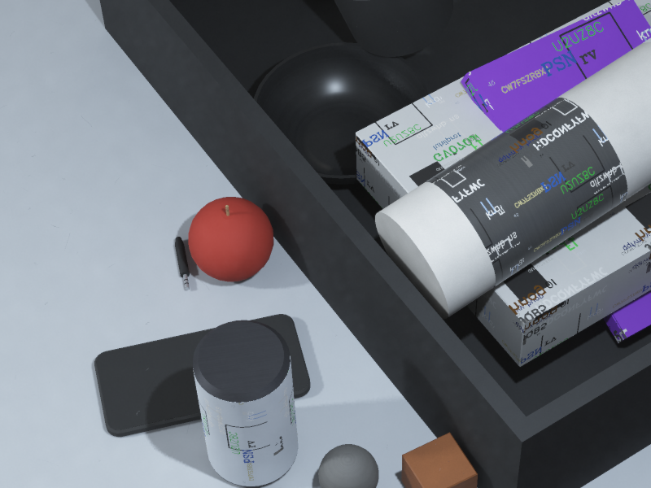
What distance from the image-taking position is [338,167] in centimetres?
138.5

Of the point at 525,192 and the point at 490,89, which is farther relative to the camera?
the point at 490,89

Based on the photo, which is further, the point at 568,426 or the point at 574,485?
the point at 574,485

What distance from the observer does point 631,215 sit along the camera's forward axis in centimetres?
122.7

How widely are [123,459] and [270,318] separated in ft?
0.517

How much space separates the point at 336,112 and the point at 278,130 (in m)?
0.169

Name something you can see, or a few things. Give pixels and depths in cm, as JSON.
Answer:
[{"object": "plug", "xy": [182, 261], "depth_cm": 133.1}, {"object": "bowl", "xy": [336, 102], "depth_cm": 142.7}]

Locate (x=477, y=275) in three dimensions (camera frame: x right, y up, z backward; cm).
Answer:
(10.3, -2.1, -115.0)

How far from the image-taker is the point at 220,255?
50.55 inches

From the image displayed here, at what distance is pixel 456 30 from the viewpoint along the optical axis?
148.2 centimetres

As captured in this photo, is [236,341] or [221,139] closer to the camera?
[236,341]

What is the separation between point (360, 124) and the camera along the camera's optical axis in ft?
4.637

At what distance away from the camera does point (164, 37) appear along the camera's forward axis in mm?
1358

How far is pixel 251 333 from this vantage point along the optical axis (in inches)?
45.20

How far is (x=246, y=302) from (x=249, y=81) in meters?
0.231

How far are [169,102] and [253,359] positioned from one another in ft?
1.207

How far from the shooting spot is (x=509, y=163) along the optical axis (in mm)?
1158

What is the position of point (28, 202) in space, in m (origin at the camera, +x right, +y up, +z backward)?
(-0.242, 0.034, -1.382)
